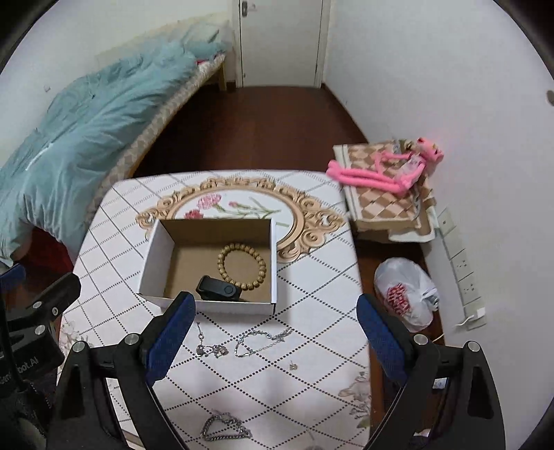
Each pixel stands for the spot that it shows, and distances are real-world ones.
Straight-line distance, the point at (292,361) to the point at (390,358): 22.3 centimeters.
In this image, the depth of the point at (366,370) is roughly 24.2 centimeters.
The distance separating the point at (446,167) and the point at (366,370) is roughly 73.9 centimeters.
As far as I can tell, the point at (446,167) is 56.4 centimeters from the camera.
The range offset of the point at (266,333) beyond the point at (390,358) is 20.6 centimeters.
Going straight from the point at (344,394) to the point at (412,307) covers 46.1 centimeters.
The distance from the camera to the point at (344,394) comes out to 22.4 centimeters.
